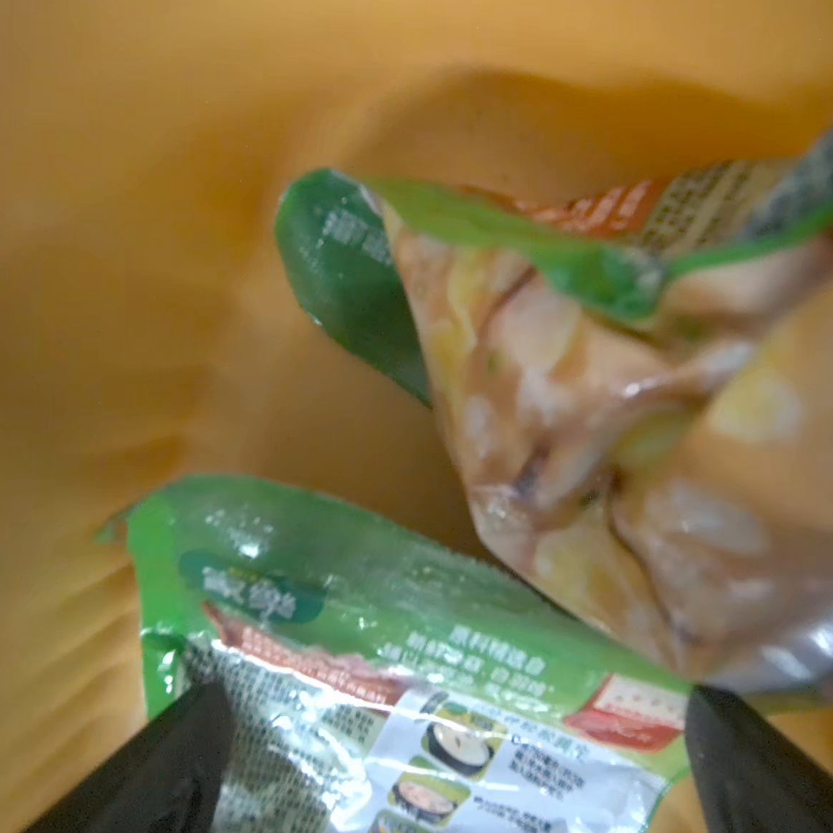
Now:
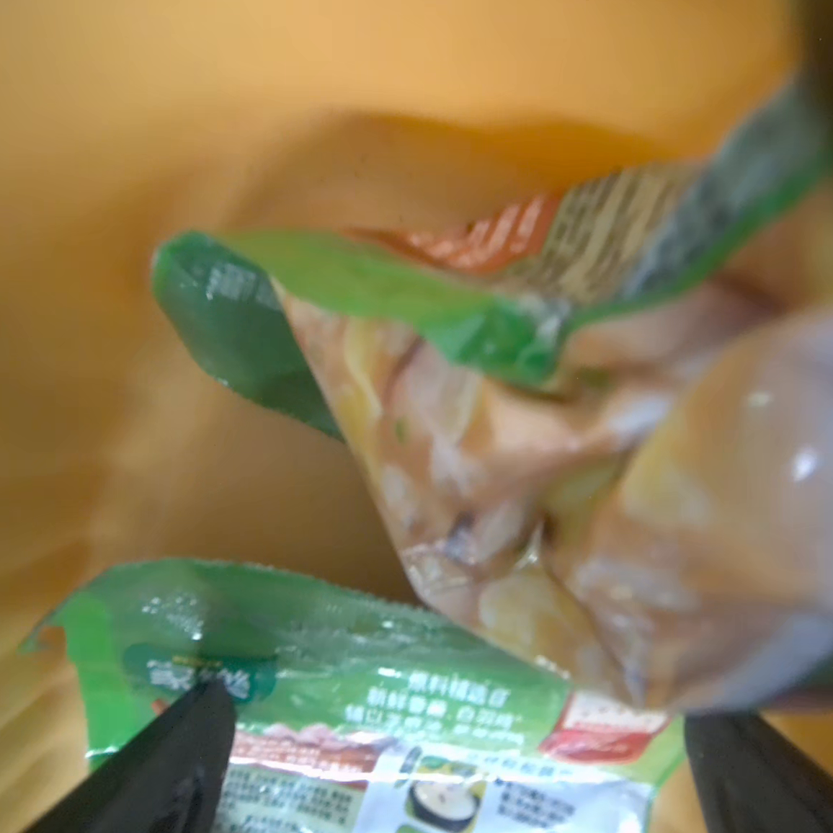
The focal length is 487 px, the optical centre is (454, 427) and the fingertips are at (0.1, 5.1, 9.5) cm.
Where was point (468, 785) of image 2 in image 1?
[485, 736]
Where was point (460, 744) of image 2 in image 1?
[486, 700]
